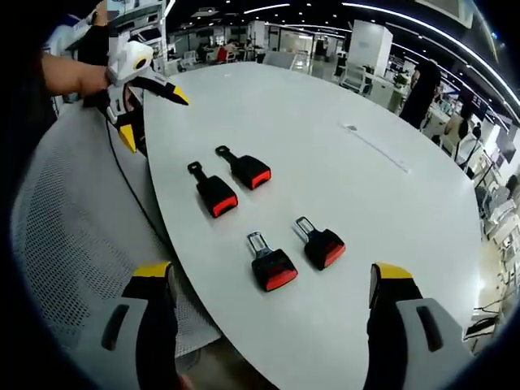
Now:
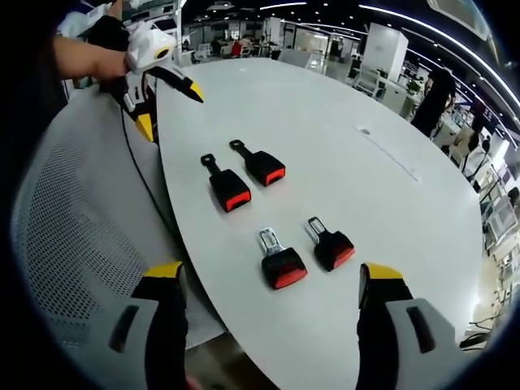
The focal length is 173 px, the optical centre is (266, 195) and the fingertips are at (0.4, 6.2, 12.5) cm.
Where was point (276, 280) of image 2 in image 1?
[267, 282]
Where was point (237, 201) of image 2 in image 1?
[224, 207]
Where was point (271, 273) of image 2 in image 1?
[261, 275]
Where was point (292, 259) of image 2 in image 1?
[282, 260]
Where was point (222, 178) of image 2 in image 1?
[208, 184]
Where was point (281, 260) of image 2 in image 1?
[270, 262]
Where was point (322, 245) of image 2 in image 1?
[311, 245]
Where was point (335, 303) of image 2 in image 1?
[329, 302]
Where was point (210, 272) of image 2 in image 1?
[202, 278]
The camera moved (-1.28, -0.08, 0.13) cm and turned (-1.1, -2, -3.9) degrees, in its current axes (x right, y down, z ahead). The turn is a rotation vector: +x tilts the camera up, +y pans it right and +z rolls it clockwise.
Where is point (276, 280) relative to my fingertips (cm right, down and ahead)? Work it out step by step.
Same point in image 1: (267, 282)
Lens distortion: small
Corrected for the turn = (267, 282) rotated by (1.1, 2, 3.9) degrees = (267, 278)
Shift in x = 267 - 276 = -9 px, too small to triangulate
Estimated depth ≈ 20.3 cm
Right of the camera ≈ 1.3 cm
Down from the camera ≈ 11.0 cm
From the fingertips = (right, down, depth) - fingertips = (1.3, 11.0, 20.3) - (0.4, 6.2, 12.5) = (0.9, 4.8, 7.8) cm
Would closing now pinch that exact spot? no
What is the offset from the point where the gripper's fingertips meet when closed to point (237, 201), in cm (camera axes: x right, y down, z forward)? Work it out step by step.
Same point in image 1: (224, 207)
Lens distortion: small
Corrected for the turn = (224, 207) rotated by (1.1, 2, 3.9) degrees = (230, 201)
Shift in x = 230 - 237 = -7 px, too small to triangulate
Estimated depth ≈ 28.0 cm
Right of the camera = (x - centre x) × depth / focal length = (237 - 266) × 28.0 / 173 = -4.7 cm
Down from the camera = (y - centre y) × depth / focal length = (201 - 195) × 28.0 / 173 = 1.0 cm
From the fingertips = (right, down, depth) - fingertips = (-4.7, 1.0, 28.0) - (0.4, 6.2, 12.5) = (-5.1, -5.2, 15.5) cm
Would closing now pinch that exact spot? no
